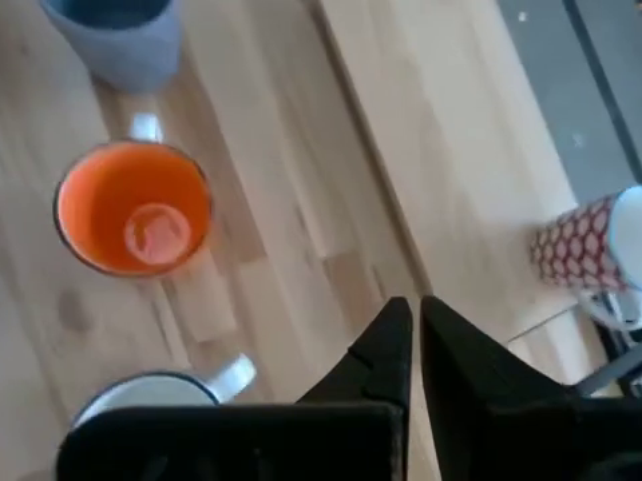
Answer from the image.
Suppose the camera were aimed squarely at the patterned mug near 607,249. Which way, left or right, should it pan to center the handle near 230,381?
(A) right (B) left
B
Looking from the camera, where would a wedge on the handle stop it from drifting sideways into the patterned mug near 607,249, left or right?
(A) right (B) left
A
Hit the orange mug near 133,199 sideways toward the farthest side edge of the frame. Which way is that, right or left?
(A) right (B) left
A
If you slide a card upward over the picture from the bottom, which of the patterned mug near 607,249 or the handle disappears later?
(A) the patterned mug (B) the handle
A
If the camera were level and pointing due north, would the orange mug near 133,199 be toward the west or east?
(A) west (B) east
A
